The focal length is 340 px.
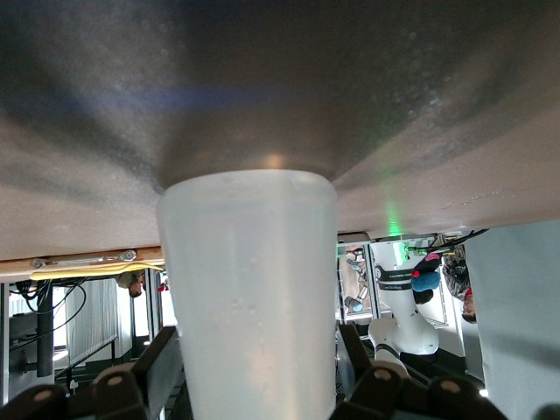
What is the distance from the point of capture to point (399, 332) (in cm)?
112.1

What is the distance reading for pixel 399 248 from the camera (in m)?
1.143

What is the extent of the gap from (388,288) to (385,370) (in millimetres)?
1129

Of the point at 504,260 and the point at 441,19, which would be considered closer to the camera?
the point at 441,19

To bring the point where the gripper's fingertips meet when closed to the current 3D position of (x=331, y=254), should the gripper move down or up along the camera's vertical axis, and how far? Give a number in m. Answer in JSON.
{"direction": "up", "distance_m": 0.044}

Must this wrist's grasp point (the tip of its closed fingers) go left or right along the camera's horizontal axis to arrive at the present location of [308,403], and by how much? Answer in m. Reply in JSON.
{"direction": "right", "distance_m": 0.020}

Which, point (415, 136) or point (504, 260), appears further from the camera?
point (504, 260)

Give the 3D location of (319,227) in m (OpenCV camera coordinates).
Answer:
(0.013, 0.006, 0.120)

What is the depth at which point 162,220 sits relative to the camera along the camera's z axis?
121 mm

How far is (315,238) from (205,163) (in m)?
0.045

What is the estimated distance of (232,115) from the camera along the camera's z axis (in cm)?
6.9

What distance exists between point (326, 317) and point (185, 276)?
0.052 m

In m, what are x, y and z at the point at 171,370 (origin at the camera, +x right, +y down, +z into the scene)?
(-0.047, 0.067, 0.142)

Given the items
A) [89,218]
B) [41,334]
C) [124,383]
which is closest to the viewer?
[124,383]

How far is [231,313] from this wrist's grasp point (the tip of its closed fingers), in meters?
0.061

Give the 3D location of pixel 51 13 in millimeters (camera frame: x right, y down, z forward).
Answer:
(-27, -23, 39)

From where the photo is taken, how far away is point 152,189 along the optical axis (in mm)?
123

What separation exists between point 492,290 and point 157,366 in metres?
2.062

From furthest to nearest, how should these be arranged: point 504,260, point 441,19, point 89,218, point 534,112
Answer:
point 504,260 > point 89,218 > point 534,112 > point 441,19

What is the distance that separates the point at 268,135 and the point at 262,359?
72 mm

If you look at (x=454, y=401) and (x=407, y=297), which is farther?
(x=407, y=297)

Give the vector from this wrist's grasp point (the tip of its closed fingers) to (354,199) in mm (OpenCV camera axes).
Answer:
(53, -67, 31)

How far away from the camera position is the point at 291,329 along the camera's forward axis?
11.2 centimetres

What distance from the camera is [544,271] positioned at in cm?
146.9

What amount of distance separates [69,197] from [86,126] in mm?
69

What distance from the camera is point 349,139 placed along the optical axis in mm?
91

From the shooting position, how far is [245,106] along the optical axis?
6.5 centimetres
